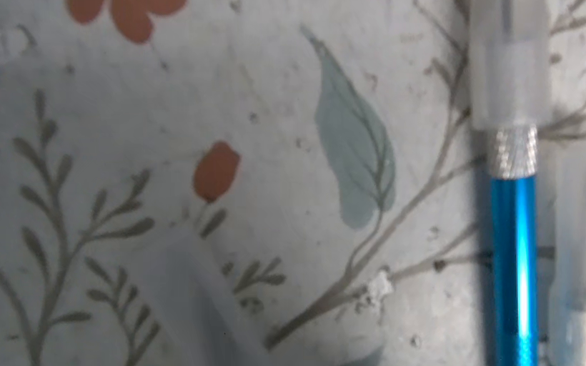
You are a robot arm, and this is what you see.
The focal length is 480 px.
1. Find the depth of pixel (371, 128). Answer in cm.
8.1
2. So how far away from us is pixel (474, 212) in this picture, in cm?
8.5
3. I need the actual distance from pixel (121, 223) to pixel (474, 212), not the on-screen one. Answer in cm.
6.1
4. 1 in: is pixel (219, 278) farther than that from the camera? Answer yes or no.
yes
